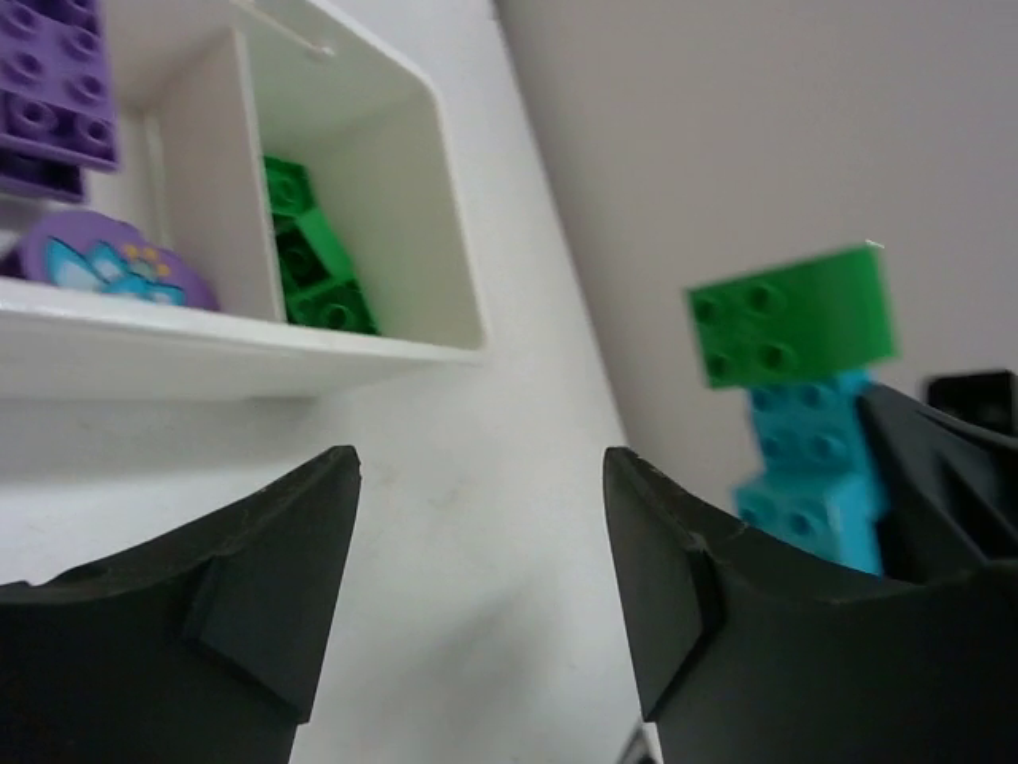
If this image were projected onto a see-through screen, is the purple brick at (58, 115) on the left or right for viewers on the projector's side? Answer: left
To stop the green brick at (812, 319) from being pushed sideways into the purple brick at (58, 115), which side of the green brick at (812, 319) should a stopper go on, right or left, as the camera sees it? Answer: left
